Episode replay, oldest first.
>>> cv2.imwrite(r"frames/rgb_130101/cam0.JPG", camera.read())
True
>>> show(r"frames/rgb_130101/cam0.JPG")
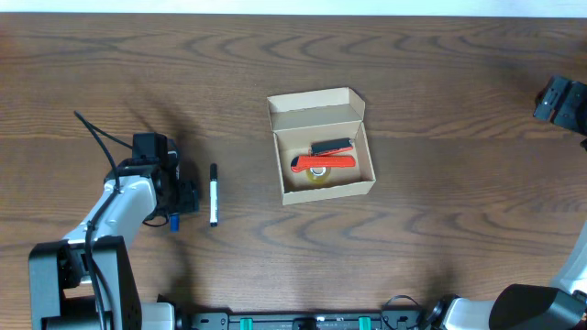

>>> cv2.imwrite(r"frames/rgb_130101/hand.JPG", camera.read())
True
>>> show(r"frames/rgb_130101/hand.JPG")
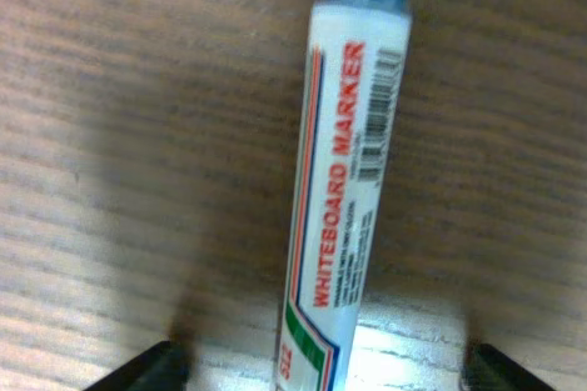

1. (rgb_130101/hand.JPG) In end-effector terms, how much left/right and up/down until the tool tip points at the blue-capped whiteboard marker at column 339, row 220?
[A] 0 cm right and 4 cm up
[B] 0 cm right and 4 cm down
A
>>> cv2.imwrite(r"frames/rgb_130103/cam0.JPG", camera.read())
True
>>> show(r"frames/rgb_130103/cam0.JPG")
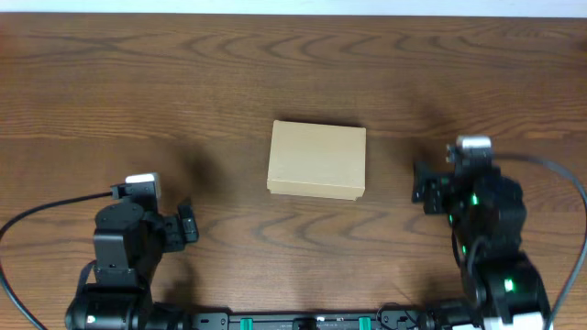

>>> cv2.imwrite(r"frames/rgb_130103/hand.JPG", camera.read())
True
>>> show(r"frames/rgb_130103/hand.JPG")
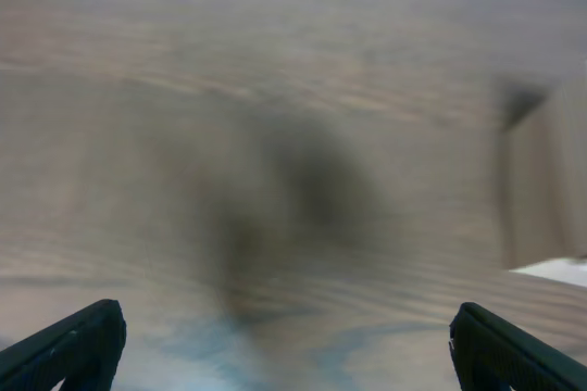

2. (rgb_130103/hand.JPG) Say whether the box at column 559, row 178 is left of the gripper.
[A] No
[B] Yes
A
